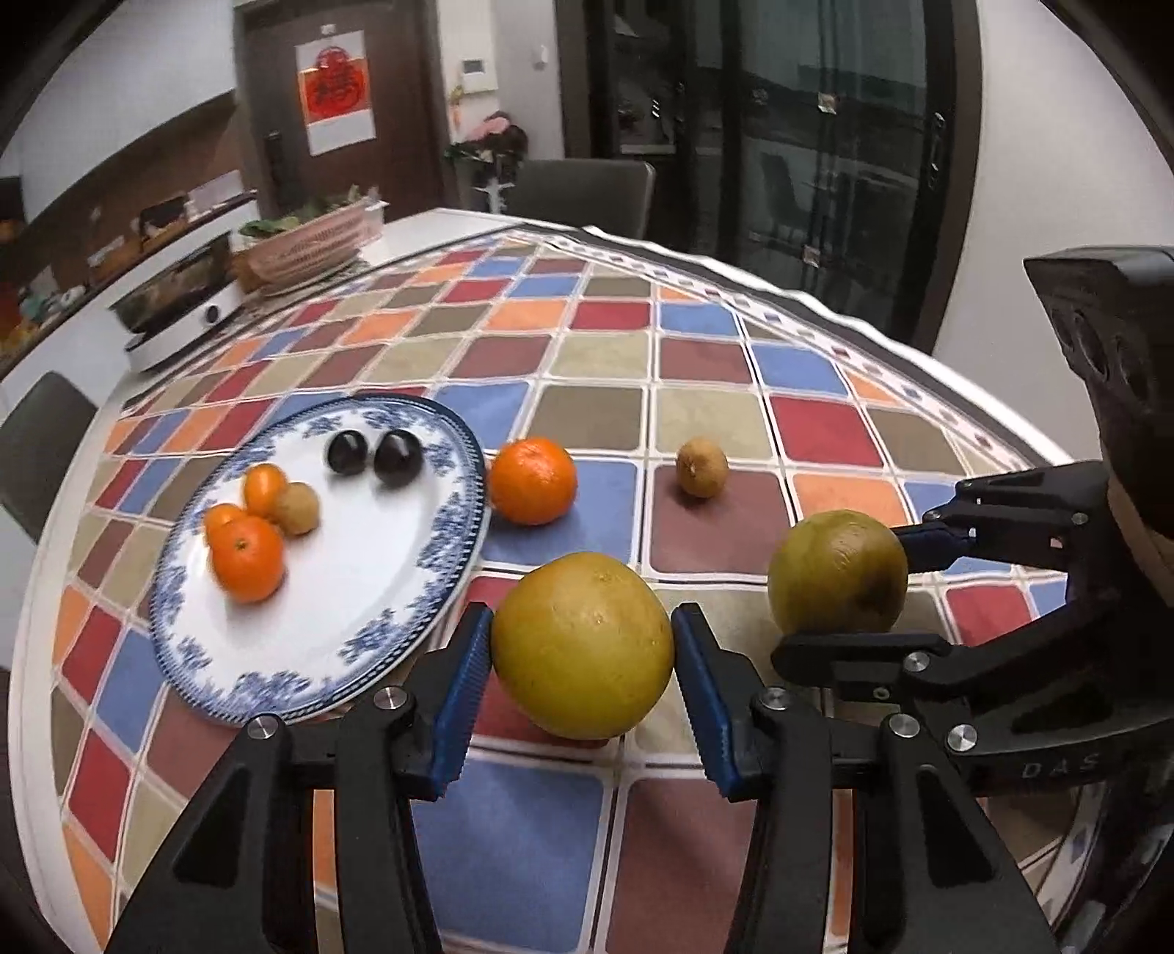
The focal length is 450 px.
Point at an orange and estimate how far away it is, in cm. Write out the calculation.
Location: (533, 481)
Edge pixels: (489, 482), (578, 482)
Size in pixels = 578 - 489 = 89 px
Real size: about 3.9 cm
Distance = focal length * real size / size in pixels = 450 * 3.9 / 89 = 19.7 cm
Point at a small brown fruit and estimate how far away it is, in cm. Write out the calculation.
Location: (703, 468)
Edge pixels: (702, 437), (702, 503)
Size in pixels = 503 - 437 = 66 px
Real size: about 3.1 cm
Distance = focal length * real size / size in pixels = 450 * 3.1 / 66 = 21.1 cm
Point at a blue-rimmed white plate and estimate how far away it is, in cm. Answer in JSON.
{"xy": [353, 588], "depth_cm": 18.3}
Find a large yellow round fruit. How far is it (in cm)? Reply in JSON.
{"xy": [584, 646], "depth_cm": 10.0}
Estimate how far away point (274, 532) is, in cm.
18.0
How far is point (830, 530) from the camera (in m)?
0.126
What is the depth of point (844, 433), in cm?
24.8
